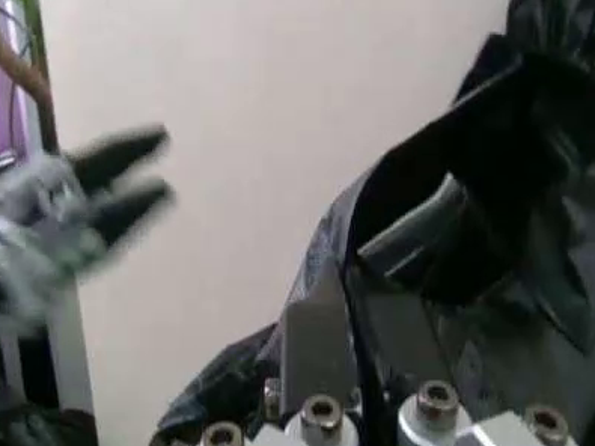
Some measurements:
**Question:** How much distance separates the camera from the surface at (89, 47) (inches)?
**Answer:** About 23.9 in.

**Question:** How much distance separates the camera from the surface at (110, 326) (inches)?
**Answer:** About 25.0 in.

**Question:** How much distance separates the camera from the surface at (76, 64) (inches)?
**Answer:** About 24.7 in.

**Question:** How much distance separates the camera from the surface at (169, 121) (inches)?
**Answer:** About 21.3 in.

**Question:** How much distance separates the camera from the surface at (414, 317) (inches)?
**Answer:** About 4.5 in.

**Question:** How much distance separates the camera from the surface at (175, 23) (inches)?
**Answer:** About 20.5 in.

